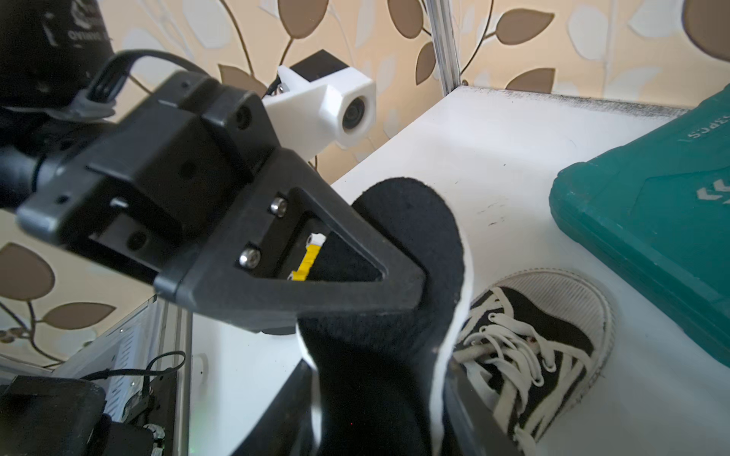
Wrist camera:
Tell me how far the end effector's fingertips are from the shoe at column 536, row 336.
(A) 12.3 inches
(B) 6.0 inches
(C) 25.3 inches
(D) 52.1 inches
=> (B) 6.0 inches
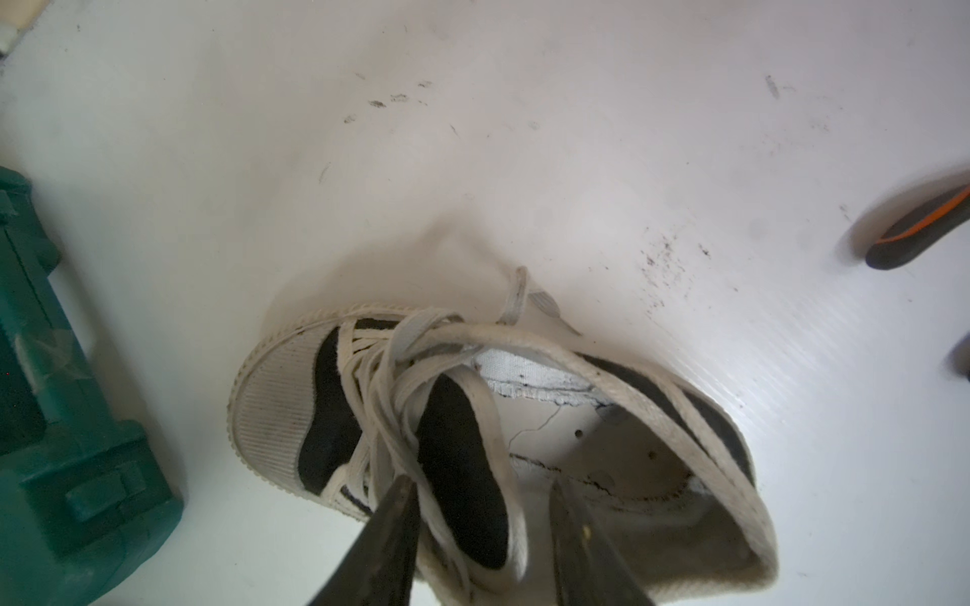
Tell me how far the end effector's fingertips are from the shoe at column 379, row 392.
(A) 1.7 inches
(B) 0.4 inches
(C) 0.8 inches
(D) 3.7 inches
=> (A) 1.7 inches
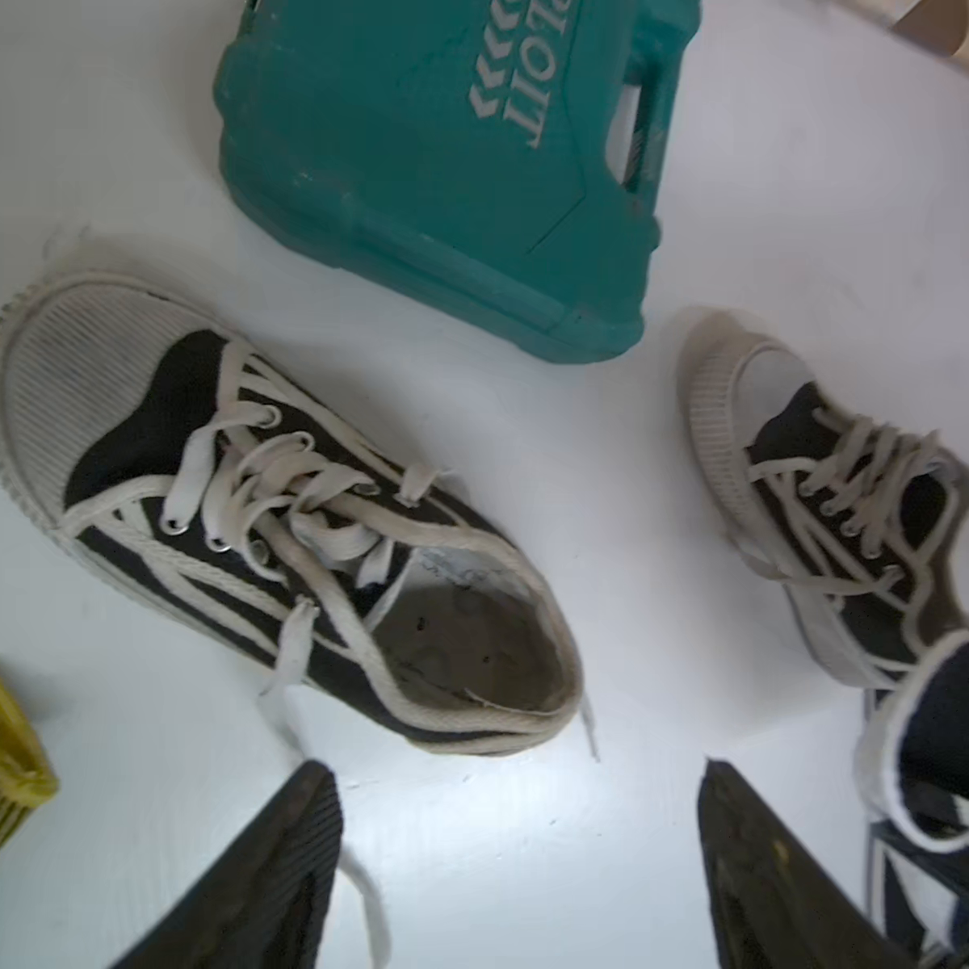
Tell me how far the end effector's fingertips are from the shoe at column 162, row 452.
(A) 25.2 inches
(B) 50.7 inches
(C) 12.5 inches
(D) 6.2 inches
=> (D) 6.2 inches
